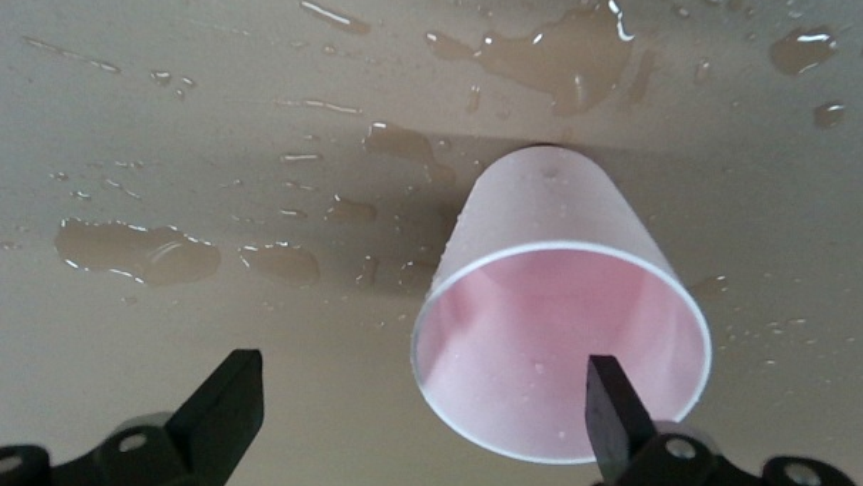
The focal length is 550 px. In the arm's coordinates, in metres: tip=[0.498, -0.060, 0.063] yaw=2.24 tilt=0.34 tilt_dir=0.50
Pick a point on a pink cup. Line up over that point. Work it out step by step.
Pink cup: at (551, 277)
Spot straight below the gripper: (445, 250)
Error right in the picture ≈ 0.043 m
Error up in the picture ≈ -0.002 m
Picture right, in the arm's axes = (cos(yaw), sin(yaw)) = (cos(2.24), sin(2.24)) = (-0.620, 0.784)
Picture up, in the arm's axes = (-sin(yaw), cos(yaw)) = (-0.784, -0.620)
Move = error right × picture right + error up × picture up = 0.043 × (-0.620, 0.784) + (-0.002) × (-0.784, -0.620) = (-0.025, 0.035) m
New position = tip + move = (0.498, -0.060) + (-0.025, 0.035) = (0.473, -0.025) m
Distance to move = √((-0.025)² + 0.035²) = 0.043 m
Lined up before moving (within 0.02 m)? 0.043 ≥ 0.02, so no
